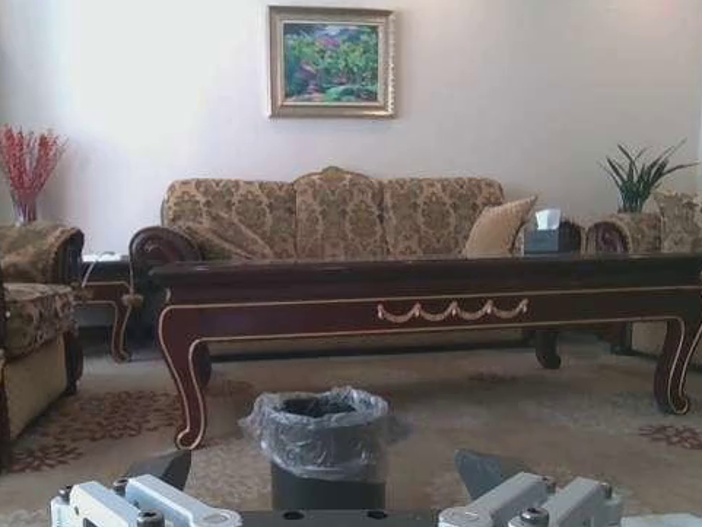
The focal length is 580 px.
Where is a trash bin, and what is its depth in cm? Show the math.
Position in the image: (324, 441)
Edge pixels: (261, 448), (386, 448)
Apparent size = 386 − 261 = 125 px
Actual size ≈ 22.3 cm
Depth = focal length × actual size ÷ apparent size = 580 × 22.3 ÷ 125 = 103.5 cm
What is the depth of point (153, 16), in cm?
343.8
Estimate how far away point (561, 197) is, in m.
3.870
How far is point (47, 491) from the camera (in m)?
1.287
